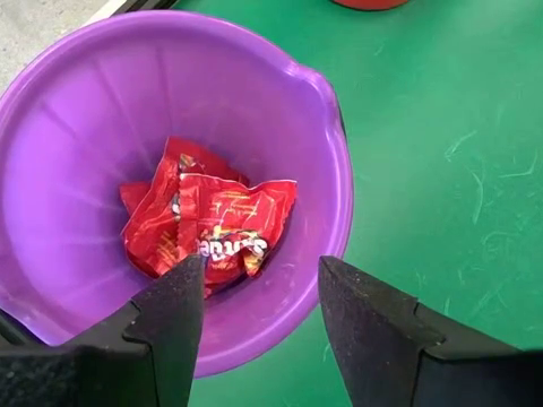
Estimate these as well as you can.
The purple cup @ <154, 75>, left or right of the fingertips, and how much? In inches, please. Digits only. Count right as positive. -2.1
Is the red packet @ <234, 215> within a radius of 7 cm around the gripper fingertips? Nope
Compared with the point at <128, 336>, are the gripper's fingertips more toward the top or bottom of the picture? Top
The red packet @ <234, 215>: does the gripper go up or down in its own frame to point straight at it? down
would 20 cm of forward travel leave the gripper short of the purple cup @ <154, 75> Nope
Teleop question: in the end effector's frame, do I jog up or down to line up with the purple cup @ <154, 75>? up
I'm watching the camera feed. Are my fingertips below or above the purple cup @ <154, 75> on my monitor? Below
